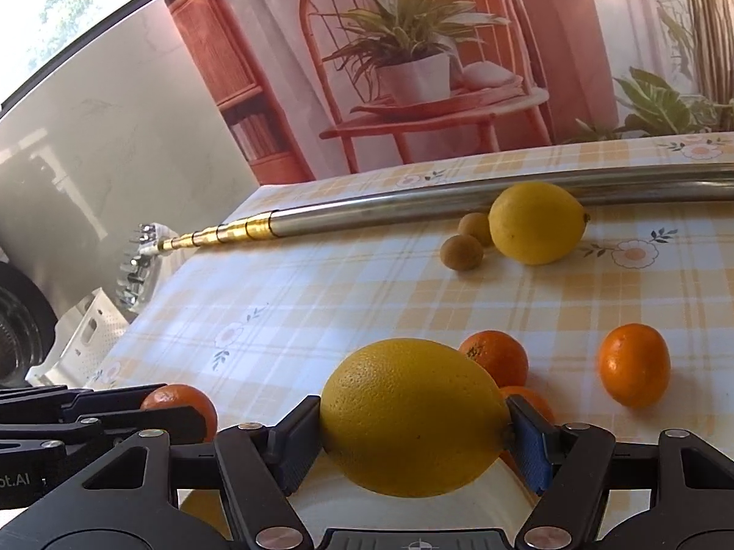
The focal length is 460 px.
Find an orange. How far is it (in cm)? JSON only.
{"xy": [634, 355], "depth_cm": 18.5}
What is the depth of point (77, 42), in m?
0.940
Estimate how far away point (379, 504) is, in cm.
19.7
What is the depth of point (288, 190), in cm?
60.9
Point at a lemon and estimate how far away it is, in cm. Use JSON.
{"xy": [413, 418], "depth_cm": 11.7}
